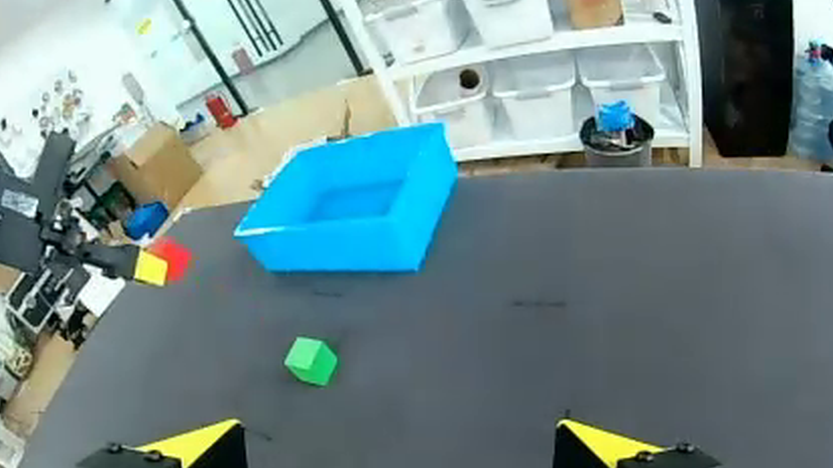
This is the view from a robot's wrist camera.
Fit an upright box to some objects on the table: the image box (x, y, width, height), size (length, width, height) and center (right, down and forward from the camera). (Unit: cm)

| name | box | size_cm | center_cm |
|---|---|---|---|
| green cube | [284, 337, 55, 50] | [3.5, 3.2, 2.8] | [-8.9, 11.4, 35.4] |

